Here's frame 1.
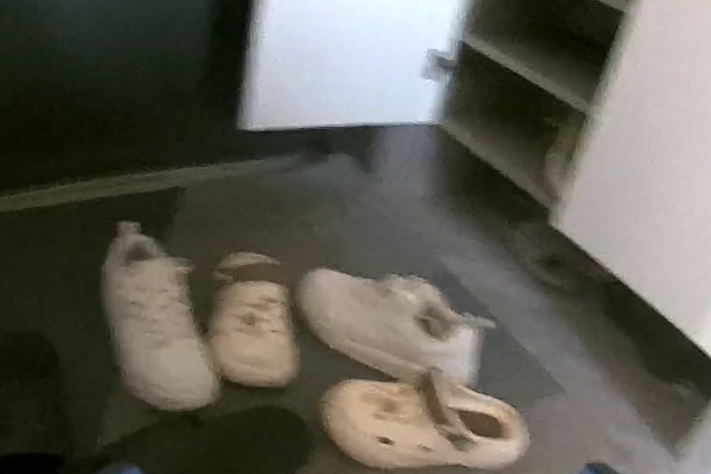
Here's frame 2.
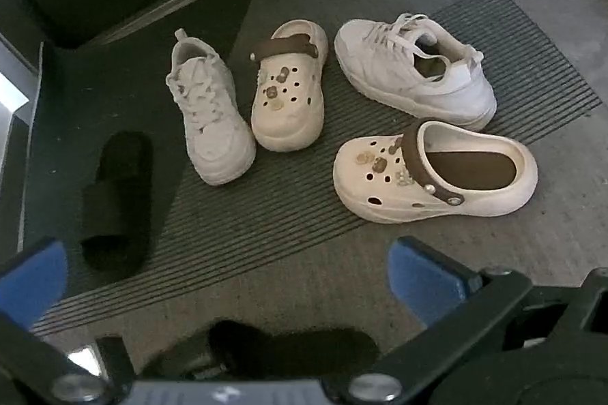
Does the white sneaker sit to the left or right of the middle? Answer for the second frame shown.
right
